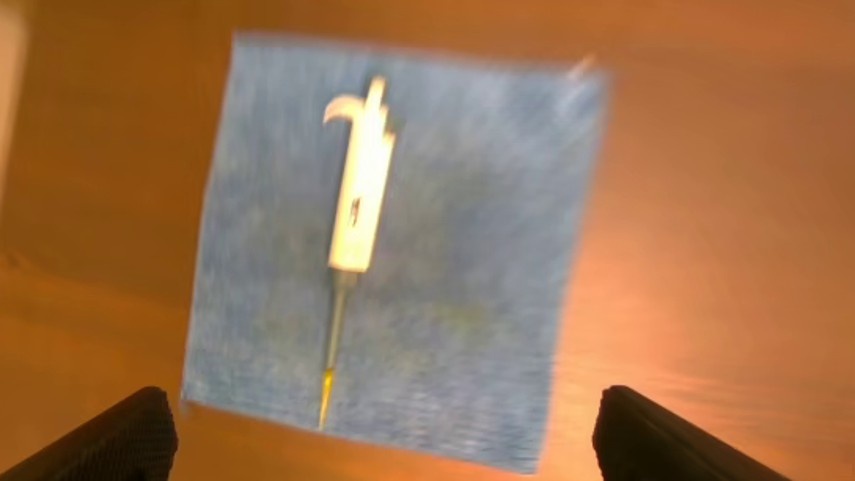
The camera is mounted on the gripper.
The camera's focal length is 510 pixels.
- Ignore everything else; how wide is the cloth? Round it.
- Roughly 28 centimeters.
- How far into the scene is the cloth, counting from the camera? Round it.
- Roughly 38 centimeters.
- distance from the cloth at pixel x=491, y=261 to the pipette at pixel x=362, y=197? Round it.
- Roughly 11 centimeters.
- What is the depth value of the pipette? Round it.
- Roughly 38 centimeters.
